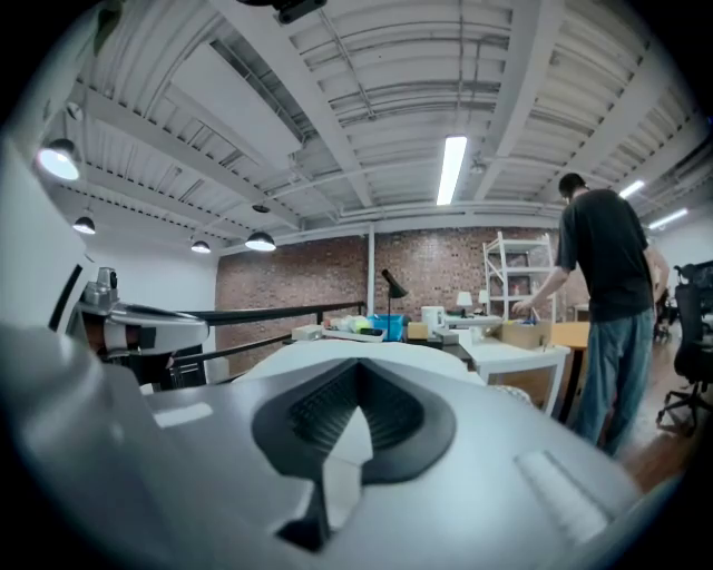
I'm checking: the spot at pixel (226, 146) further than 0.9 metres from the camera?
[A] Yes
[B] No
A
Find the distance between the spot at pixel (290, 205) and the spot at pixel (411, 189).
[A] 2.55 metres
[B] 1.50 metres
A
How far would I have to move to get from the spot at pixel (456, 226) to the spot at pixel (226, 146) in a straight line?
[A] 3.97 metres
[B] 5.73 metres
A
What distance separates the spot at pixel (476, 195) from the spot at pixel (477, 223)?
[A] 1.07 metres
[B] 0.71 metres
B
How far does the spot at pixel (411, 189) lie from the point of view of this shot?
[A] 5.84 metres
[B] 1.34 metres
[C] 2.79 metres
C
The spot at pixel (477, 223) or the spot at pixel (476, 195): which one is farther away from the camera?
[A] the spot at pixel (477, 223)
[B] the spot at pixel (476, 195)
A
